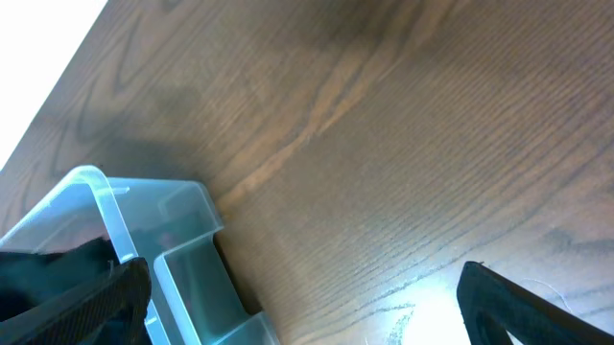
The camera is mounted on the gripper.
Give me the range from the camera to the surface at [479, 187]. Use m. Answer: 0.255 metres
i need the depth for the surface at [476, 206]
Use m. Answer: 0.257 metres
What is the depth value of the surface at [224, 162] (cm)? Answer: 35.5 centimetres
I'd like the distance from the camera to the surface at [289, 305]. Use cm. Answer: 33.0 centimetres
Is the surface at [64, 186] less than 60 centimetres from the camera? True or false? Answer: true
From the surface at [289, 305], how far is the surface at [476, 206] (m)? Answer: 0.208 metres
